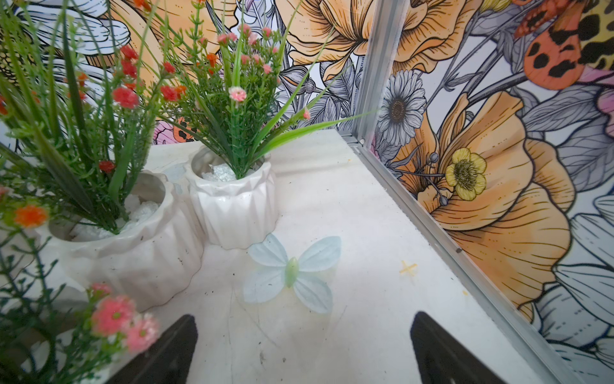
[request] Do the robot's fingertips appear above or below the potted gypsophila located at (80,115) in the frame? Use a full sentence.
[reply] In the frame, the robot's fingertips are below the potted gypsophila located at (80,115).
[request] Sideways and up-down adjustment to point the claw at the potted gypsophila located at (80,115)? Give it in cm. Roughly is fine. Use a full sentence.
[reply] The horizontal and vertical correction to target the potted gypsophila located at (80,115) is 13cm to the left and 7cm up.
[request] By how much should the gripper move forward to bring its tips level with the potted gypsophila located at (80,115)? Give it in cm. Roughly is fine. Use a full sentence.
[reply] For the fingertips to be even with the potted gypsophila located at (80,115), the arm must advance 7cm.
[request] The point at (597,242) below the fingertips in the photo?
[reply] No.
